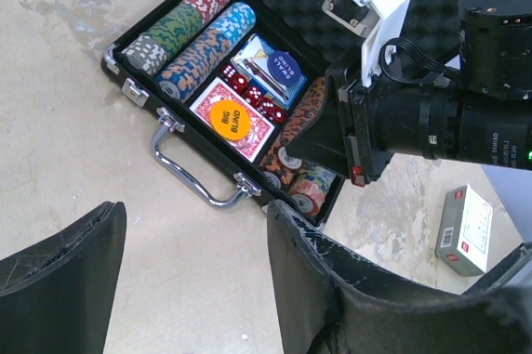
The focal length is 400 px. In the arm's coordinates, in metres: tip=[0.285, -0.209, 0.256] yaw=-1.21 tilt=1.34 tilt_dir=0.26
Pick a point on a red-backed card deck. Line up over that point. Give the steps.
Red-backed card deck: at (217, 92)
Spot straight below the gripper: (92, 291)
Gap right in the picture: about 0.102 m
Gap up in the picture: about 0.215 m
Picture right, in the arm's axes = (cos(yaw), sin(yaw)) = (cos(-1.21), sin(-1.21)) = (0.353, -0.936)
Picture up, in the arm's axes = (-sin(yaw), cos(yaw)) = (0.936, 0.353)
Move = gap right * picture right + gap up * picture up = 0.102 * (0.353, -0.936) + 0.215 * (0.936, 0.353) = (0.237, -0.020) m
Goal = tip + move = (0.285, -0.209) + (0.237, -0.020) = (0.522, -0.229) m
Distance to move = sqrt(0.237^2 + (-0.020)^2) = 0.238 m
Already lined up (within 0.02 m)? 0.238 >= 0.02, so no
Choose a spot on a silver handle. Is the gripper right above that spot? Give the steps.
Silver handle: at (170, 124)
Spot straight below the gripper: (92, 291)
Gap right in the picture: about 0.050 m
Gap up in the picture: about 0.158 m
Picture right, in the arm's axes = (cos(yaw), sin(yaw)) = (cos(-1.21), sin(-1.21)) = (0.353, -0.936)
Picture up, in the arm's axes = (-sin(yaw), cos(yaw)) = (0.936, 0.353)
Move = gap right * picture right + gap up * picture up = 0.050 * (0.353, -0.936) + 0.158 * (0.936, 0.353) = (0.166, 0.009) m
Goal = tip + move = (0.285, -0.209) + (0.166, 0.009) = (0.451, -0.200) m
Distance to move = sqrt(0.166^2 + 0.009^2) = 0.166 m
Lined up (within 0.02 m)? 0.166 >= 0.02, so no
